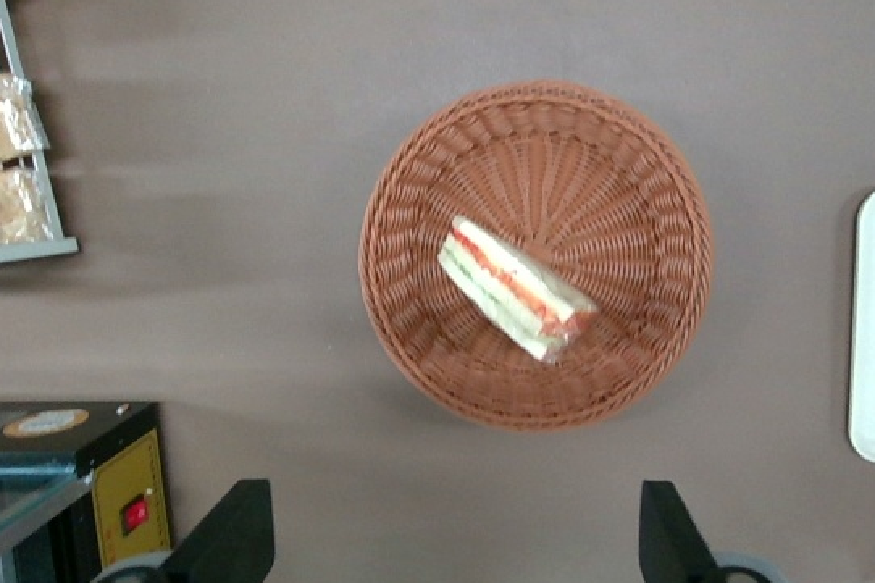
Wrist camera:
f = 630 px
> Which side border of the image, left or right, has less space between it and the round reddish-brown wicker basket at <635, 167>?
right
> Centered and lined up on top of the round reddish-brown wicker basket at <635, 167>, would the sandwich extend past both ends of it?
no
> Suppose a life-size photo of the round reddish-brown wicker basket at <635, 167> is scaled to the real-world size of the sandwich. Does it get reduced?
yes
